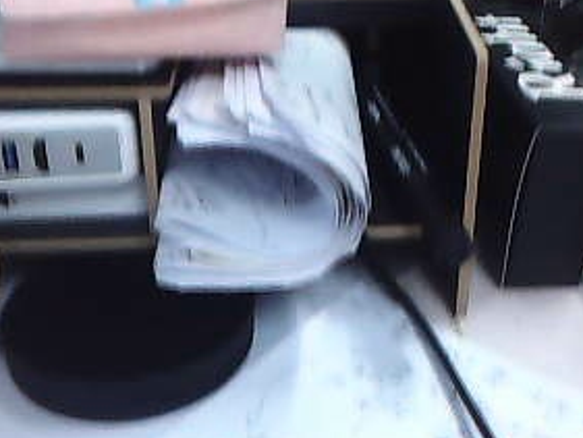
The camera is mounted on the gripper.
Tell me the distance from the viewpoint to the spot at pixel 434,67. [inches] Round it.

Around 16 inches.

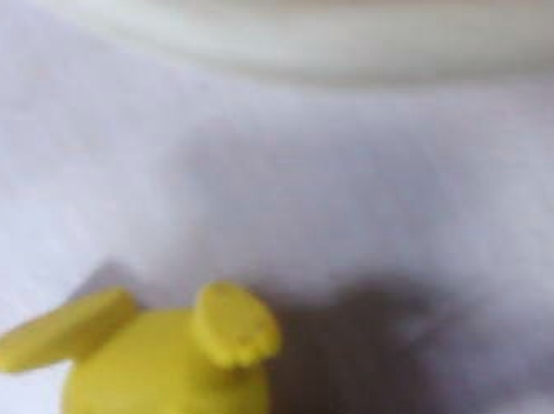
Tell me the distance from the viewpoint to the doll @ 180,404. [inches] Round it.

Around 3 inches.

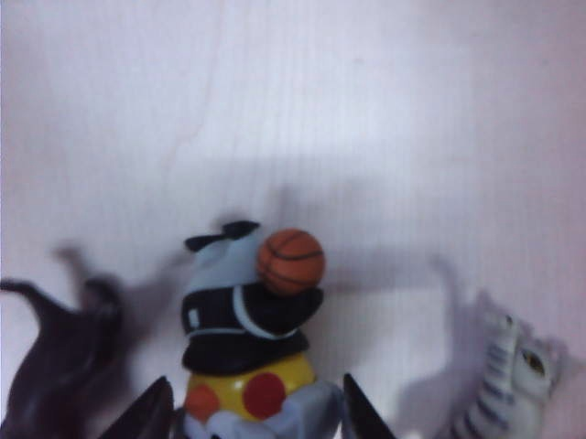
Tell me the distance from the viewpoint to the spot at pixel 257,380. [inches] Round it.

Around 3 inches.

